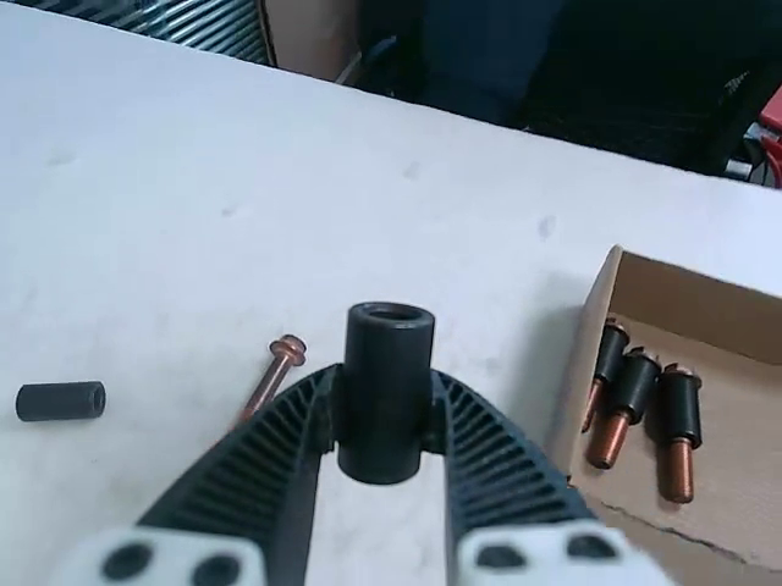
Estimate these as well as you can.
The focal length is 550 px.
Judging from the image, the held sleeve is about 4.2 centimetres long.
Measured across, the held sleeve comes to 2.0 centimetres.
